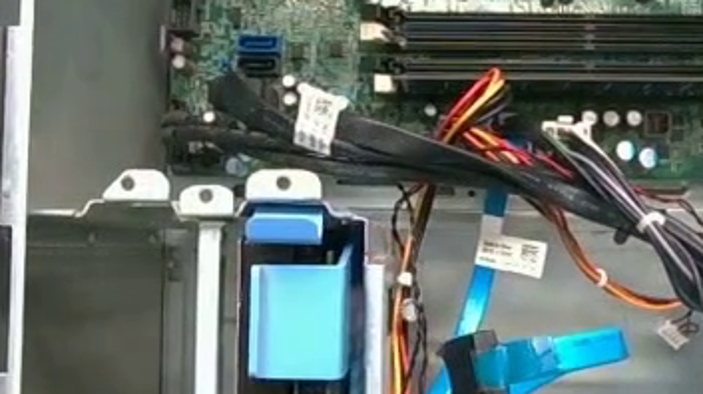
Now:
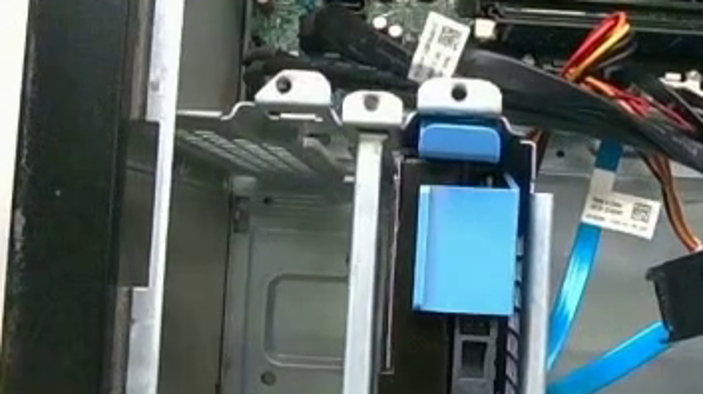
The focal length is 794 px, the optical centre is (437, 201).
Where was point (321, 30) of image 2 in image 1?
[221, 98]
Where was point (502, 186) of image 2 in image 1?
[334, 261]
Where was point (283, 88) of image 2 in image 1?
[128, 186]
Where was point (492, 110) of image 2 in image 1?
[314, 197]
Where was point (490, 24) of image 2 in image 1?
[388, 80]
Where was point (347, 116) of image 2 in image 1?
[184, 209]
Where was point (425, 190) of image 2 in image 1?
[255, 270]
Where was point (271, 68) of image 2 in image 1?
[178, 136]
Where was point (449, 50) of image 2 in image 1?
[325, 119]
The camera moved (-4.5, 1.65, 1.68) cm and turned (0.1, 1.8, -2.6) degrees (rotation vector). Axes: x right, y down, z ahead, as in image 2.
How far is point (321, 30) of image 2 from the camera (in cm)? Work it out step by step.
Same point in image 1: (221, 98)
Lens distortion: small
Corrected for the turn = (221, 98) rotated by (-0.1, -1.8, 2.6) degrees = (199, 88)
Shift in x = 199 − 321 = -122 px
Pixels from centre = 199 − 437 = -238 px
Depth = (focal length × move right − pixels from centre × move ahead) / shift = (794 × (-4.5) − (-238) × 1.68) / (-122) = (-3573 − (-399.84)) / (-122) = -3173.16 / (-122) = 26.0 cm
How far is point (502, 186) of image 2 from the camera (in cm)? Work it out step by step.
Same point in image 1: (334, 261)
Lens distortion: small
Corrected for the turn = (334, 261) rotated by (-0.1, -1.8, 2.6) degrees = (306, 257)
Shift in x = 306 − 502 = -196 px
Pixels from centre = 306 − 437 = -131 px
Depth = (focal length × move right − pixels from centre × move ahead) / shift = (794 × (-4.5) − (-131) × 1.68) / (-196) = (-3573 − (-220.08)) / (-196) = -3352.92 / (-196) = 17.1 cm
